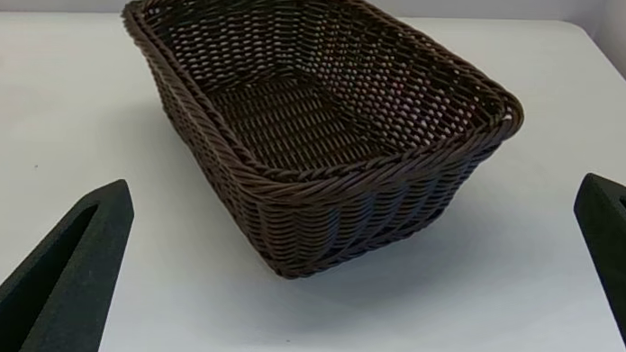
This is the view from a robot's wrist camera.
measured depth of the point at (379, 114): 20 inches
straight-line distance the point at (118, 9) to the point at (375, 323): 22 inches
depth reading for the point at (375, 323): 15 inches
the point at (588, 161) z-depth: 21 inches
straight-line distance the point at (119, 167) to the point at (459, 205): 11 inches
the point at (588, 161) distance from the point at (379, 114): 8 inches
